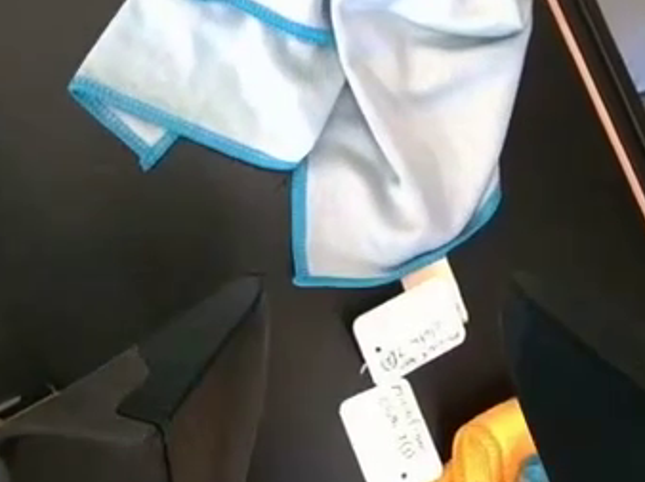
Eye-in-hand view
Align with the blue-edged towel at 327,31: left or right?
left
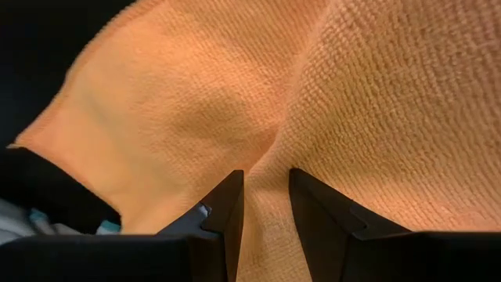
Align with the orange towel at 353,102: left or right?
right
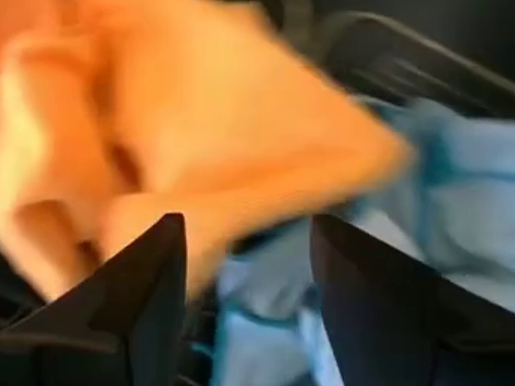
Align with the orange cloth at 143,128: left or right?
left
